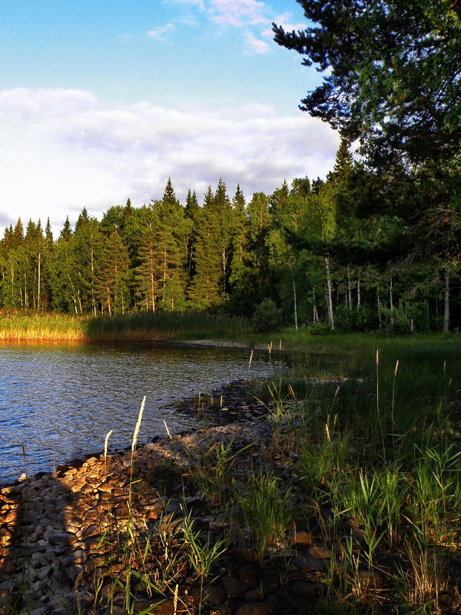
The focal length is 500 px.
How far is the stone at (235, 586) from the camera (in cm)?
409.4
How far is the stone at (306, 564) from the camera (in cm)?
434.4
